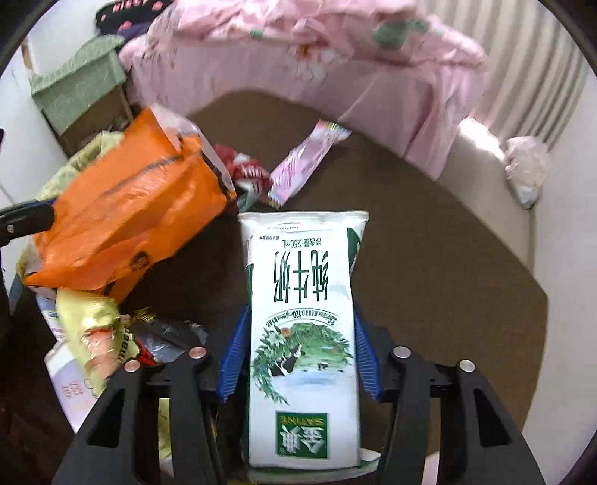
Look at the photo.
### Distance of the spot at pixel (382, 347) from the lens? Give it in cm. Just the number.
8.1

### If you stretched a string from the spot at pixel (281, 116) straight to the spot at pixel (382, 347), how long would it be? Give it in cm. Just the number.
26.2

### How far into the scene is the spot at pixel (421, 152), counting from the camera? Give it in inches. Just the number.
11.4

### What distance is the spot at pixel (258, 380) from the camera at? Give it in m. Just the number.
0.086

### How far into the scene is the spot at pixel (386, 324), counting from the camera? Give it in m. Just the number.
0.147

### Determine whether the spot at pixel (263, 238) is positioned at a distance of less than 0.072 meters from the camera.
no

